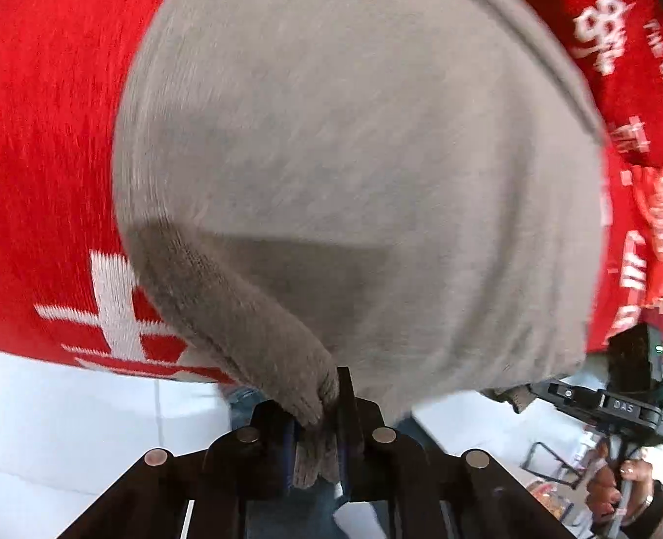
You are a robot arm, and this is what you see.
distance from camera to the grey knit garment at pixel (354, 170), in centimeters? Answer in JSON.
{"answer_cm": 9.5}
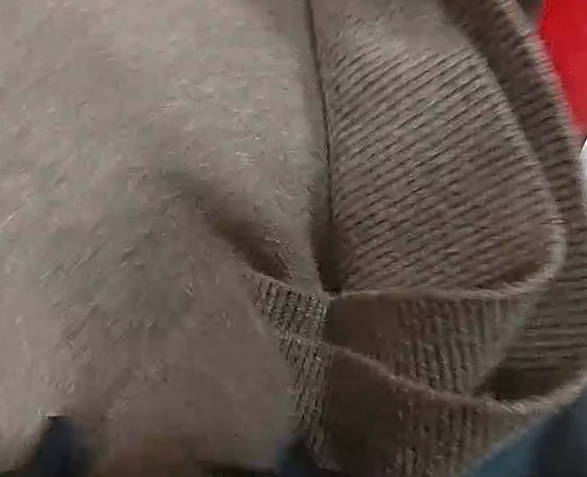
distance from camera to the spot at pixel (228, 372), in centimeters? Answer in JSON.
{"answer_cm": 12.5}
